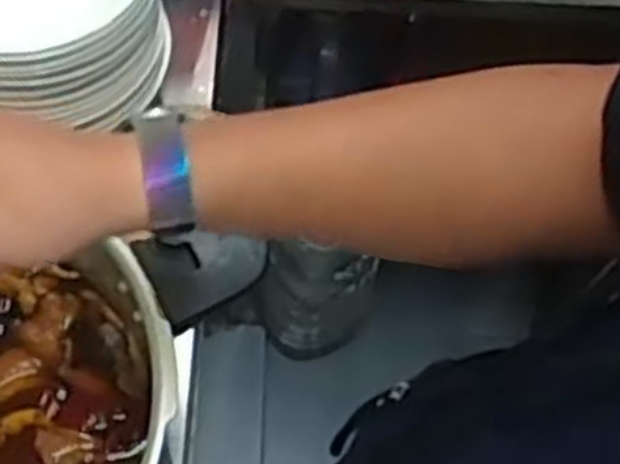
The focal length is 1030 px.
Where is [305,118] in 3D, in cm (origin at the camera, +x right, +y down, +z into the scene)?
(-0.2, -5.3, 47.8)

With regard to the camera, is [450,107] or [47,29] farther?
[47,29]

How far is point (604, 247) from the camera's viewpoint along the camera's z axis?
48.5 centimetres

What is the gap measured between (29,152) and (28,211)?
2.9cm

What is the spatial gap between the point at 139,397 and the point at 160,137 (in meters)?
0.216

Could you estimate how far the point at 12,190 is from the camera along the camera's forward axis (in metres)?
0.442

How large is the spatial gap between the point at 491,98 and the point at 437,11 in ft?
1.525

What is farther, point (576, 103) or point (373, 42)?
point (373, 42)

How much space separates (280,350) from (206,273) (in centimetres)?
101.7

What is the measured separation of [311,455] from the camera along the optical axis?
61.53 inches

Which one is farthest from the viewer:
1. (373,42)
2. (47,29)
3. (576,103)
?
(373,42)

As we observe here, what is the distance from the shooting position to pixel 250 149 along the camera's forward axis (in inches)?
18.52

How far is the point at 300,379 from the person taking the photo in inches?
62.83

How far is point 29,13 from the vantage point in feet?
2.693

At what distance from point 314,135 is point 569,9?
0.505 meters

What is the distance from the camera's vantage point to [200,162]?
468mm

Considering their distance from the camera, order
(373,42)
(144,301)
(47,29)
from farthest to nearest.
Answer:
(373,42), (47,29), (144,301)

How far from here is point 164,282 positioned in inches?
23.52

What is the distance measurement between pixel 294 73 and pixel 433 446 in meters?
0.712

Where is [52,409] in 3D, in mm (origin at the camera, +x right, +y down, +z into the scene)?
(-157, 109, 628)

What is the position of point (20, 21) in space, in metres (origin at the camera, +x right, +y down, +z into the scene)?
(-0.235, -0.171, 0.825)

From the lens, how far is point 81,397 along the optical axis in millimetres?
634
